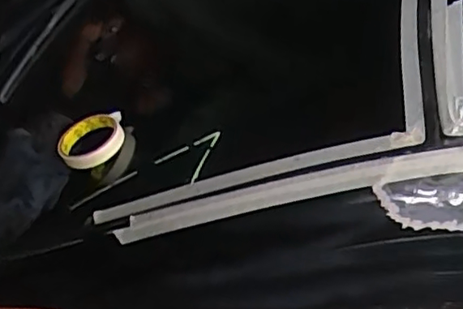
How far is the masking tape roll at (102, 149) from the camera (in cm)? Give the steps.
Edge pixels: (58, 141), (124, 141)
Physical size ≈ 8.8 cm
Size in pixels = 124 − 58 = 66 px
Focal length ≈ 600 px
Depth = focal length × physical size ÷ size in pixels = 600 × 8.8 ÷ 66 = 80.0 cm
